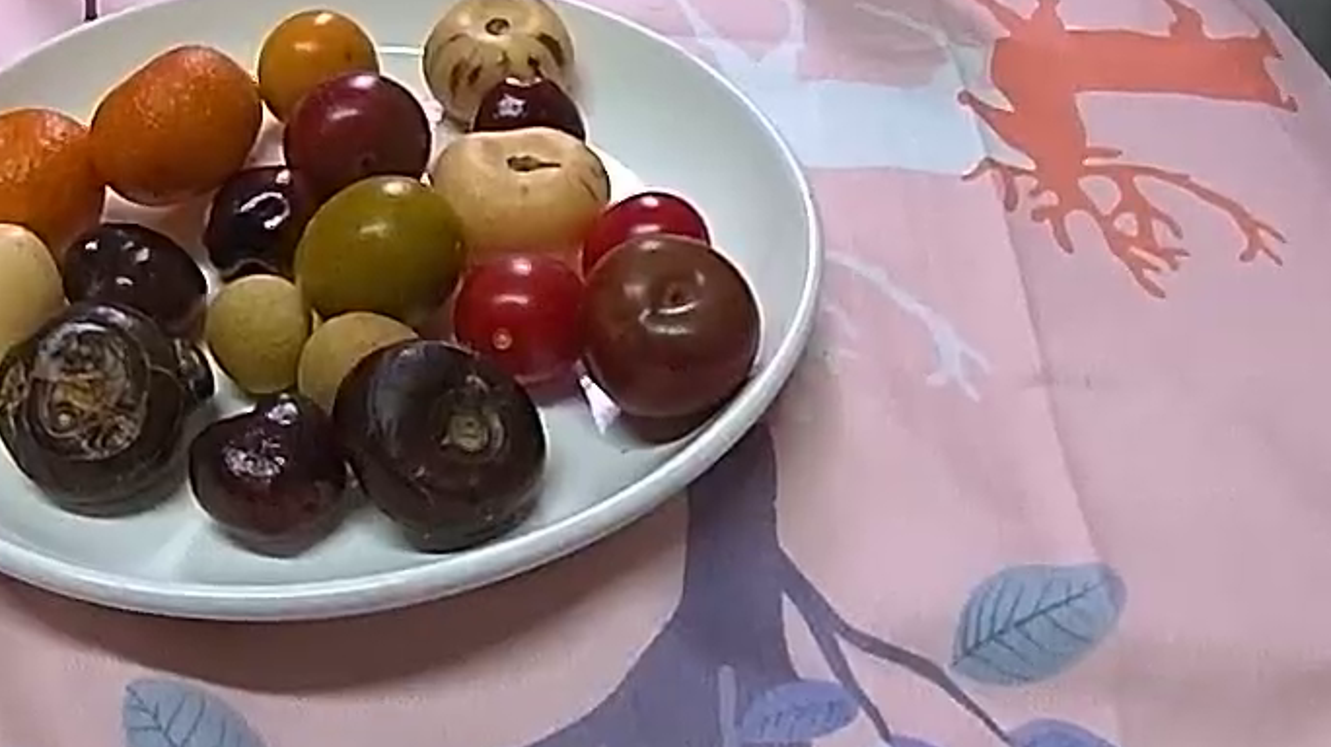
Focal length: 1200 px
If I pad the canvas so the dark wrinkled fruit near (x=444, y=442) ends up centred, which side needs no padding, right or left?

Right

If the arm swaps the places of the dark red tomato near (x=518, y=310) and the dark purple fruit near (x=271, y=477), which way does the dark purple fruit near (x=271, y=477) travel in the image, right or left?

Right

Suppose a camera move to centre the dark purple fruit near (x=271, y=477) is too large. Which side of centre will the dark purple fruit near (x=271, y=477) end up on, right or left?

Right

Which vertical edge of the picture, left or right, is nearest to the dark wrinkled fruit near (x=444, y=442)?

Left

